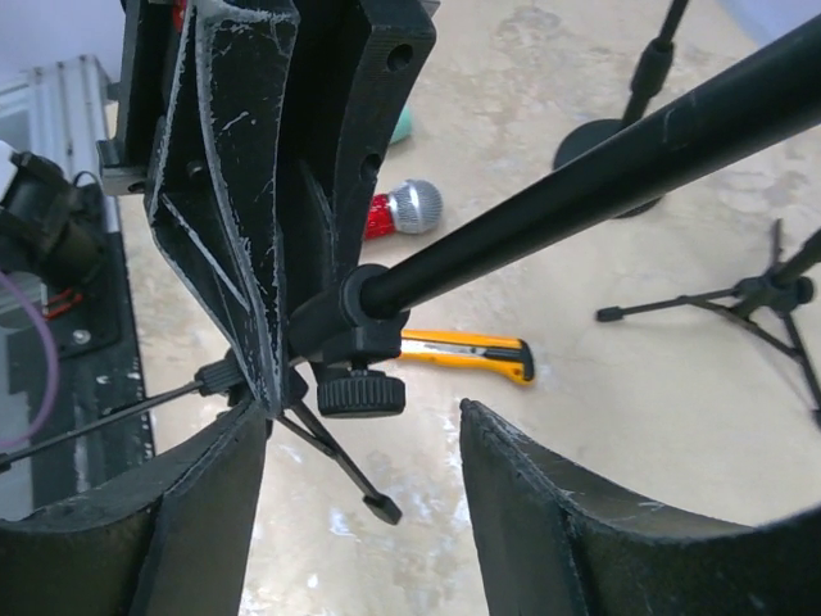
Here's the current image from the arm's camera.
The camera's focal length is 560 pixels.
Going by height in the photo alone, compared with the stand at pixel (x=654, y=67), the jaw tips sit lower.
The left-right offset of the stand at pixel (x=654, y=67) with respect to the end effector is 22.0 centimeters right.
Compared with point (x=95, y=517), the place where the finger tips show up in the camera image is higher.
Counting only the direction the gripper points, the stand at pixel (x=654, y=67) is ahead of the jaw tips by 34.0 centimeters.
